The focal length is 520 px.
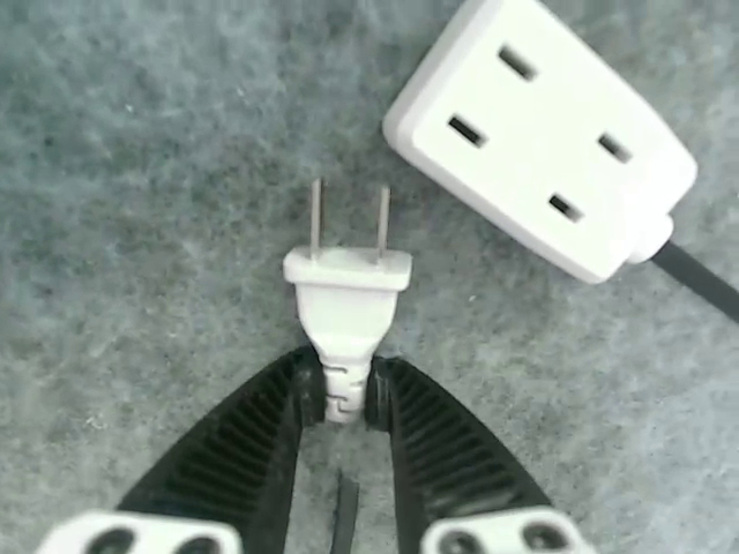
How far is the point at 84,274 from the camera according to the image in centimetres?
10.4

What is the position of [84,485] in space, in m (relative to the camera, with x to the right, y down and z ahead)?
(-0.070, 0.049, 0.123)

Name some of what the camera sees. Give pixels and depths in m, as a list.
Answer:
- grey felt desk [117, 139]: 0.095 m
- white double socket [540, 169]: 0.084 m

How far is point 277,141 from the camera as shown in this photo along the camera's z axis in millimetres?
98

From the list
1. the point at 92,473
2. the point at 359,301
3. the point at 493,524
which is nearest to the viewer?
the point at 493,524

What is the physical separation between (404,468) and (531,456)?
56 mm

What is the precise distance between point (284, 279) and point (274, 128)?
0.100ft

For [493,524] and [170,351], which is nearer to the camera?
[493,524]

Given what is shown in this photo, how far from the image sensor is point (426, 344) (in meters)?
0.118

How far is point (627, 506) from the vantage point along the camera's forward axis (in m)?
0.143

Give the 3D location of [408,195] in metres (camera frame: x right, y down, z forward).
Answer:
(0.005, -0.016, 0.104)

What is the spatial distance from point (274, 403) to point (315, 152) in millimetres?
49

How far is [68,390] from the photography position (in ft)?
0.371

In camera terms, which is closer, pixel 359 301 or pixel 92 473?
pixel 359 301

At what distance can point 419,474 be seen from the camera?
0.288 feet

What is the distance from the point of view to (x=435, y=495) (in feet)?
0.273

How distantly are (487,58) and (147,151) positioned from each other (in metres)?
0.062

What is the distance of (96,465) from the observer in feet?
0.397
